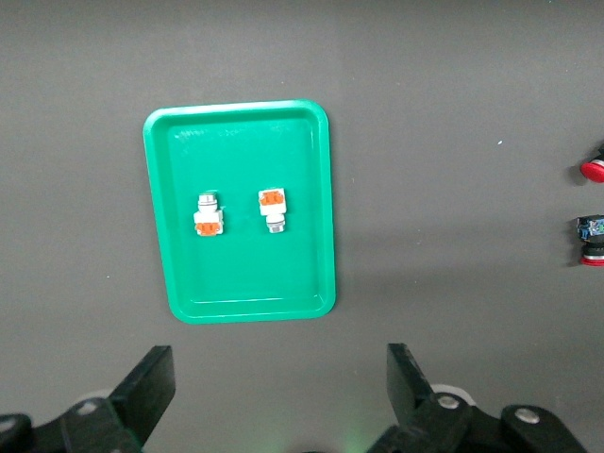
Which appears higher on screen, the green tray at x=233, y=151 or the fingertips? the green tray at x=233, y=151
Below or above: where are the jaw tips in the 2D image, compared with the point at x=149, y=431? above
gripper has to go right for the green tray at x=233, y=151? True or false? false
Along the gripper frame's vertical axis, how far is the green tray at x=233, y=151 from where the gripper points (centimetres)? up by 15 centimetres
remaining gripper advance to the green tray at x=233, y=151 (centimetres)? 40 centimetres
